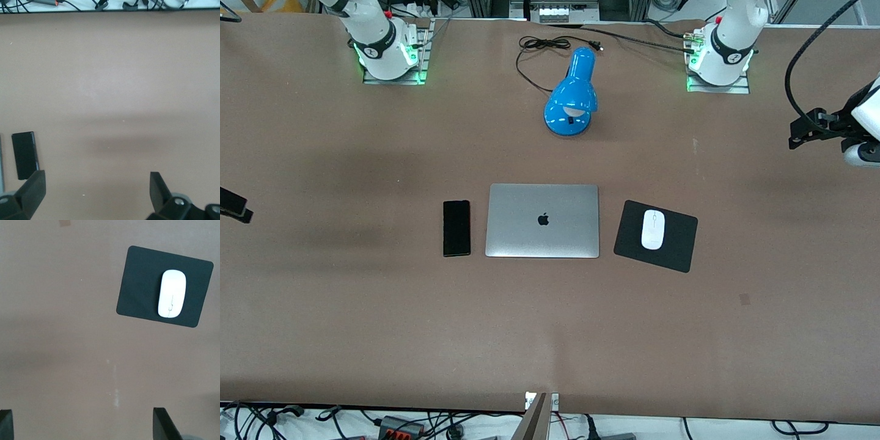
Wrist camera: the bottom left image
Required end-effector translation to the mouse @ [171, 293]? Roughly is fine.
right 0.18 m, up 0.10 m, forward 0.40 m

